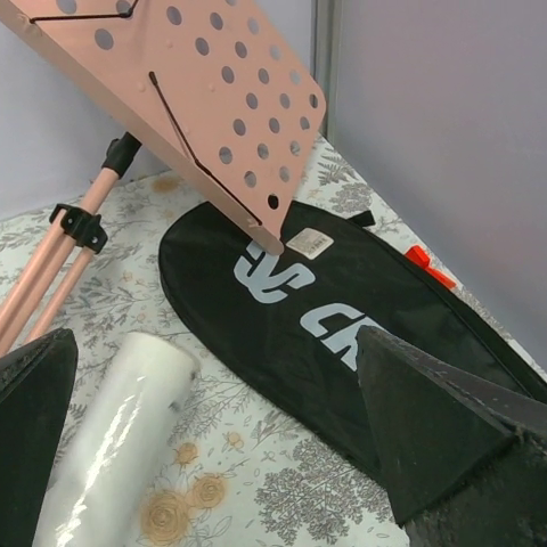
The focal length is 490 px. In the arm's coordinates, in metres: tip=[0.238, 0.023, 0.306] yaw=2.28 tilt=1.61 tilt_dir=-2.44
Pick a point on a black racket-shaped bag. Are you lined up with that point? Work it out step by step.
Black racket-shaped bag: pixel (301, 331)
Spot straight below the gripper: below the picture
Gap right in the picture ≈ 0.051 m
Gap up in the picture ≈ 0.205 m
Picture right, in the arm's axes = (cos(yaw), sin(yaw)) = (cos(2.28), sin(2.28)) = (-0.651, 0.759)
Picture up, in the arm's axes = (-sin(yaw), cos(yaw)) = (-0.759, -0.651)
Move = gap right × picture right + gap up × picture up = 0.051 × (-0.651, 0.759) + 0.205 × (-0.759, -0.651) = (-0.189, -0.095) m
Goal = tip + move = (0.238, 0.023) + (-0.189, -0.095) = (0.049, -0.072) m
Length of the move = √((-0.189)² + (-0.095)²) = 0.212 m
Lined up (within 0.02 m)? 0.212 ≥ 0.02, so no
